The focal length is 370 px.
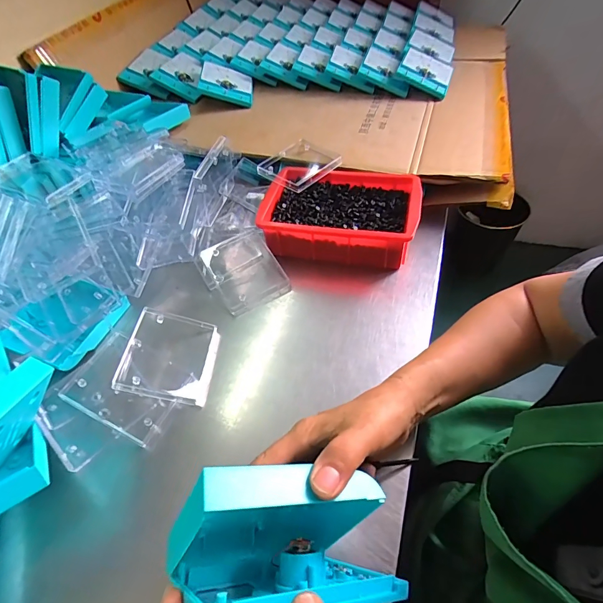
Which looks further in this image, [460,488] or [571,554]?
[460,488]

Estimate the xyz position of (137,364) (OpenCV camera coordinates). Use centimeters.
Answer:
(-17.8, 6.8, 40.4)

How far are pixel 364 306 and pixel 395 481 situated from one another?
199 millimetres

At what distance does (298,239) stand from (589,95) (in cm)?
125.6

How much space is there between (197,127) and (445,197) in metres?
0.433

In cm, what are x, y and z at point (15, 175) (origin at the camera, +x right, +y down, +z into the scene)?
(-38.4, -16.8, 49.7)

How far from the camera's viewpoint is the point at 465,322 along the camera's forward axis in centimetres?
35.6

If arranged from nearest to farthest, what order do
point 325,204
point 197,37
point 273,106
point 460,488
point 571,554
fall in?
1. point 571,554
2. point 460,488
3. point 325,204
4. point 273,106
5. point 197,37

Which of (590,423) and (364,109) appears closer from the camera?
(590,423)

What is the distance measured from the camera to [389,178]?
20.47 inches

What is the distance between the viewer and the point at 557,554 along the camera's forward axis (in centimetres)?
21.3

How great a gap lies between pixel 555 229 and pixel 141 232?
5.624 ft

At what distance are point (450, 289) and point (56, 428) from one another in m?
1.421

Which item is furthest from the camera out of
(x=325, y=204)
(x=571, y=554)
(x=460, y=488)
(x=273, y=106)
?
(x=273, y=106)

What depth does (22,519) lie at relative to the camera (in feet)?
1.086

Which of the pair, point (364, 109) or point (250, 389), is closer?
point (250, 389)

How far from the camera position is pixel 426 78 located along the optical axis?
0.678 metres

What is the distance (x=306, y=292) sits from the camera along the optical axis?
1.588 feet

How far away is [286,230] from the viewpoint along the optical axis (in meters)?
0.471

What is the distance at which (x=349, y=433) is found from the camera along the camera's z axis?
23.4cm

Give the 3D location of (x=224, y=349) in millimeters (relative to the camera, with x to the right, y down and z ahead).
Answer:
(-89, 55, 427)

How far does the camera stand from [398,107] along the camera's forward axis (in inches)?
25.55

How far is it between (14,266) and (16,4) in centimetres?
47.9
